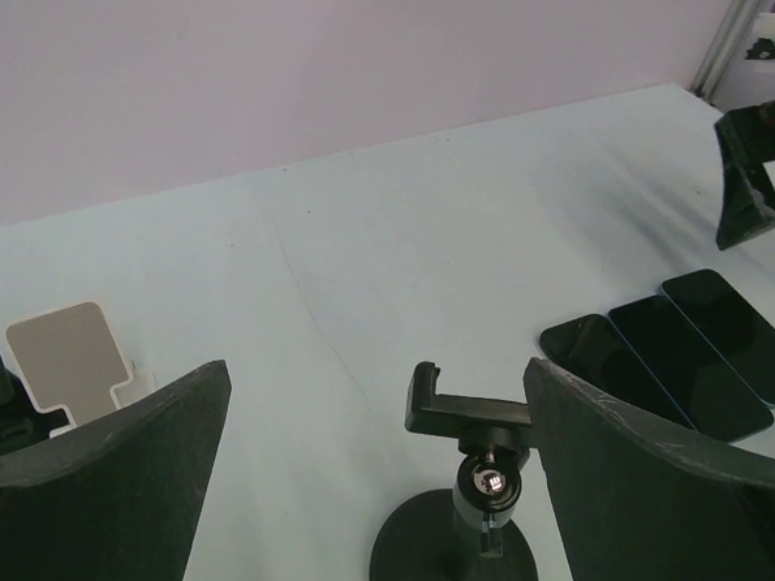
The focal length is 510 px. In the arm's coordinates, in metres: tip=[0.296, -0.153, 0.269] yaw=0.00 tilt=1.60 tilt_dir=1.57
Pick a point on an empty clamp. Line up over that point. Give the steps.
Empty clamp: pixel (473, 412)
Where the gripper would land: (382, 571)
Error right in the picture: about 0.040 m
Error up in the picture: about 0.021 m
Picture right, in the arm's axes = (cos(yaw), sin(yaw)) = (cos(0.00), sin(0.00)) = (1.000, 0.000)
Picture up, in the arm's axes = (-sin(yaw), cos(yaw)) = (0.000, 1.000)
Move = error right * picture right + error up * picture up = 0.040 * (1.000, 0.000) + 0.021 * (0.000, 1.000) = (0.040, 0.021) m
Target = tip + move = (0.296, -0.153) + (0.040, 0.021) = (0.336, -0.132) m
Distance to move = sqrt(0.040^2 + 0.021^2) = 0.045 m
Lined up to begin with (within 0.02 m)? 0.045 >= 0.02, so no
